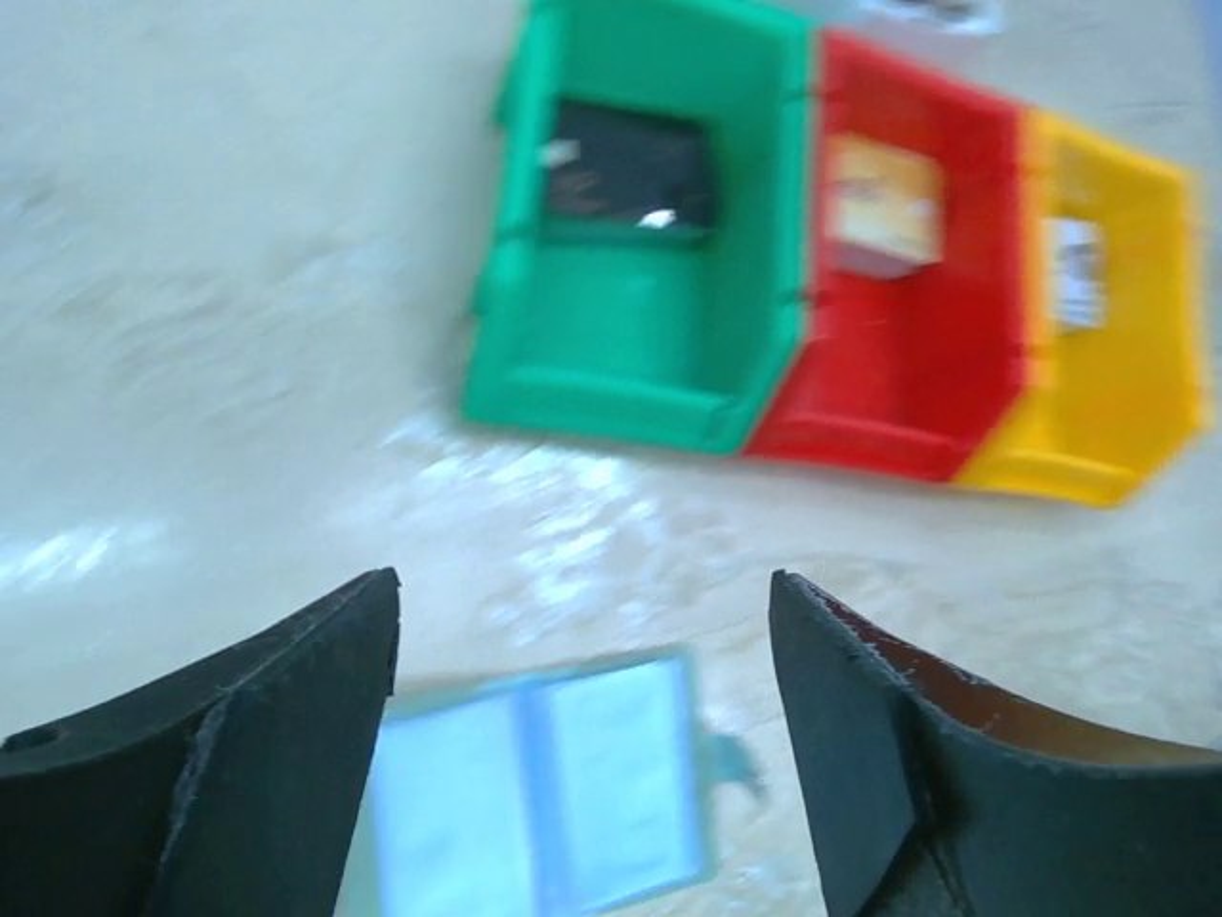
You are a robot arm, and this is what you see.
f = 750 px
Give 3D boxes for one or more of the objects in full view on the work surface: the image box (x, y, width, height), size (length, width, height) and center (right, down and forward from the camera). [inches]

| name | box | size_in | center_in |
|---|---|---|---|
| red plastic bin | [747, 29, 282, 452] | [6.9, 4.7, 3.2] | [4.9, -3.3, 13.9] |

